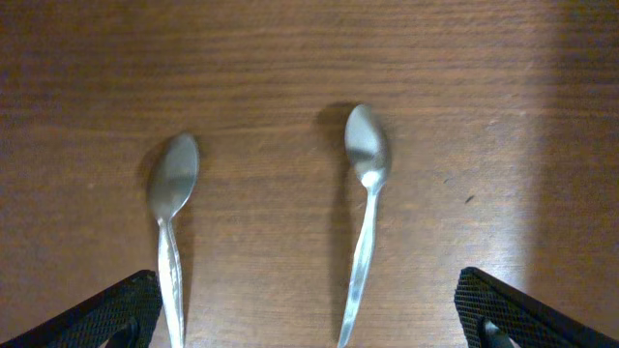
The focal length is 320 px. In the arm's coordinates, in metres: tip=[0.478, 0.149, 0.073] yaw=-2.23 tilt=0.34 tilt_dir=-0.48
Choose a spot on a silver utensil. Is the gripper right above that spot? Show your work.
Silver utensil: at (368, 154)
Spot straight below the gripper: (318, 216)
Offset right in the picture ≈ 0.027 m
Offset up in the picture ≈ 0.036 m
Picture right, in the arm's axes = (cos(yaw), sin(yaw)) = (cos(-2.23), sin(-2.23)) = (-0.612, -0.790)
Picture up, in the arm's axes = (-sin(yaw), cos(yaw)) = (0.790, -0.612)
Move = offset right * picture right + offset up * picture up = 0.027 * (-0.612, -0.790) + 0.036 * (0.790, -0.612) = (0.012, -0.043) m
Target = tip + move = (0.478, 0.149) + (0.012, -0.043) = (0.490, 0.106) m
Length of the move = sqrt(0.012^2 + (-0.043)^2) = 0.045 m
Lined up (within 0.02 m)? 0.045 >= 0.02, so no
